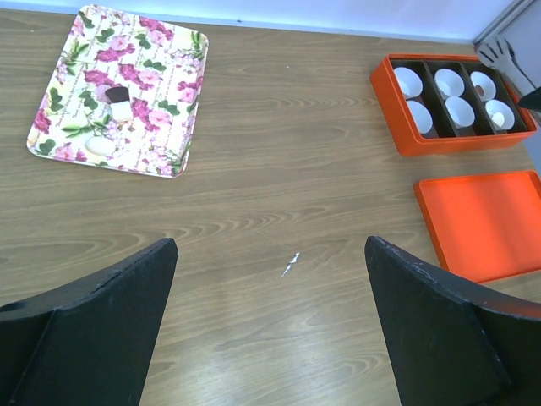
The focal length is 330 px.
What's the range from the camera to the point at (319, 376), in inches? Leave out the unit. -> 17.5
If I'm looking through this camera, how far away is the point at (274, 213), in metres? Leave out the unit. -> 0.513
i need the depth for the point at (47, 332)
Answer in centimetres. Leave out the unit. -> 6.7
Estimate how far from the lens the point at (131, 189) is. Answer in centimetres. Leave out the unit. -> 46.7
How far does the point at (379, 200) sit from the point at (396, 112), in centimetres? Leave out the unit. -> 17.7
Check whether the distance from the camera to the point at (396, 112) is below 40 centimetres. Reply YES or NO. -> NO
